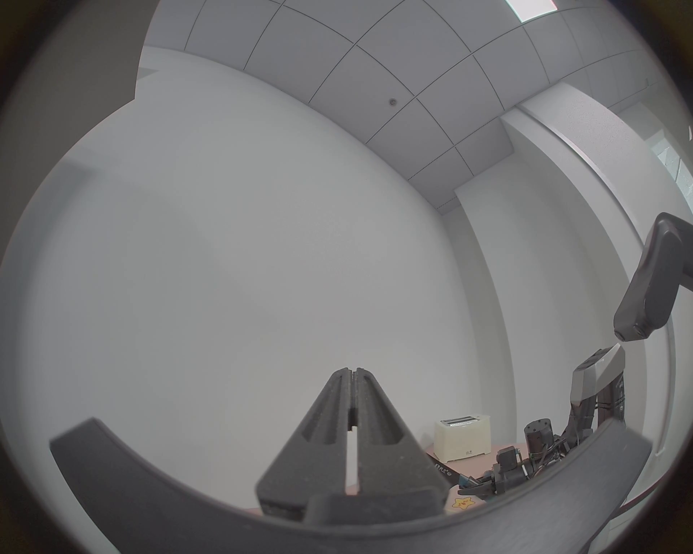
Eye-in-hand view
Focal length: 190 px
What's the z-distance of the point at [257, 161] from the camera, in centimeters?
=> 64cm
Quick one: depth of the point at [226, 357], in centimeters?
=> 38cm
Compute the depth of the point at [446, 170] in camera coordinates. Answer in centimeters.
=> 150cm
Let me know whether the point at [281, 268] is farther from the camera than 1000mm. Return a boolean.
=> False
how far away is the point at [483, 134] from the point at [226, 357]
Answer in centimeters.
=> 217cm
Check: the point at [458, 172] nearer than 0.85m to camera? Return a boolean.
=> False
